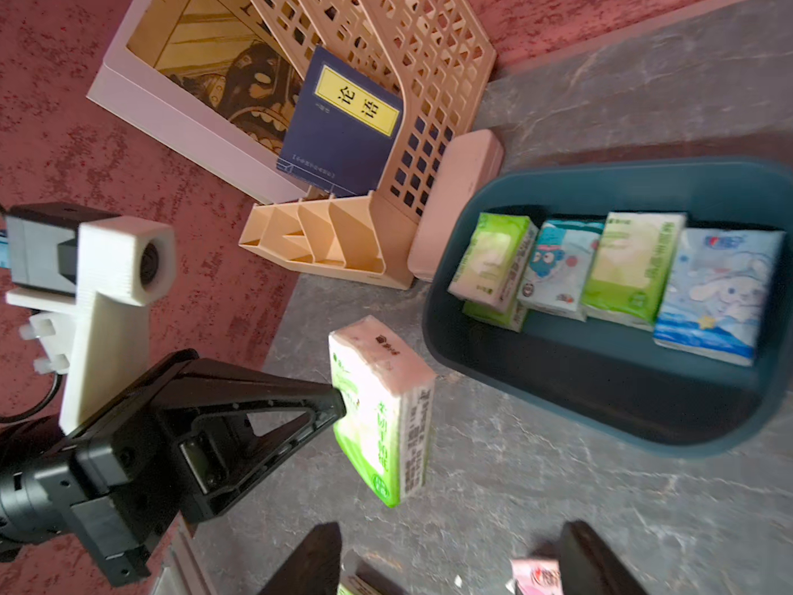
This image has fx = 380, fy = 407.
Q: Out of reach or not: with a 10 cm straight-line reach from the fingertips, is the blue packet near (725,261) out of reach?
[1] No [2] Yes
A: [2]
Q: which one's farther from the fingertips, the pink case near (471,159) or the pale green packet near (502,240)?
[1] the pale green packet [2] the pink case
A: [2]
